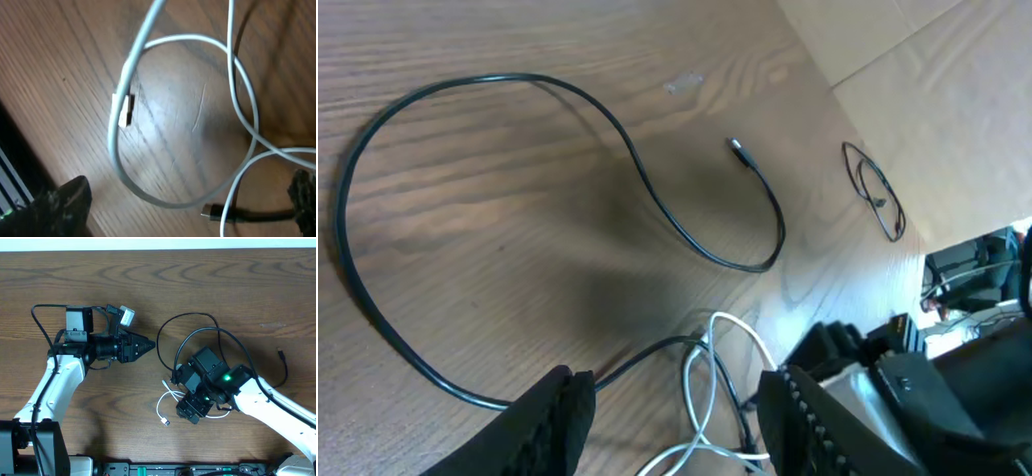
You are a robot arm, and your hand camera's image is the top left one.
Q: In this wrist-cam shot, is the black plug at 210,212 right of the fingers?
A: Yep
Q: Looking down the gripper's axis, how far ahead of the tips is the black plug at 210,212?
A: 50 millimeters
